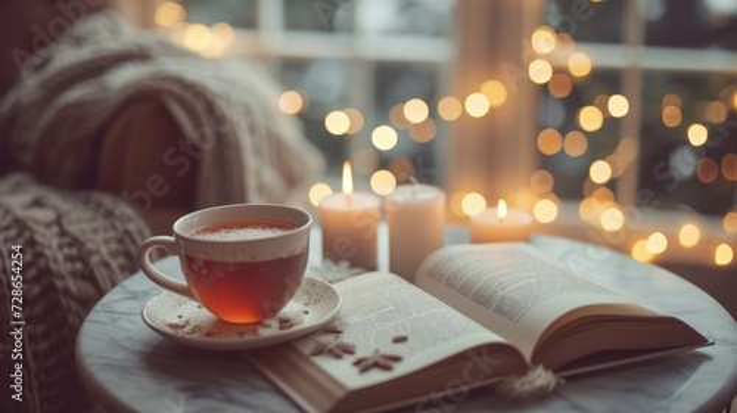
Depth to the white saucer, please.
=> 88.1cm
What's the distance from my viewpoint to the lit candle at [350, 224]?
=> 106.1cm
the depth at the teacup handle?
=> 91.9cm
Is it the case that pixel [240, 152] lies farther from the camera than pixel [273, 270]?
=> yep
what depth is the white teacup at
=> 87.1cm
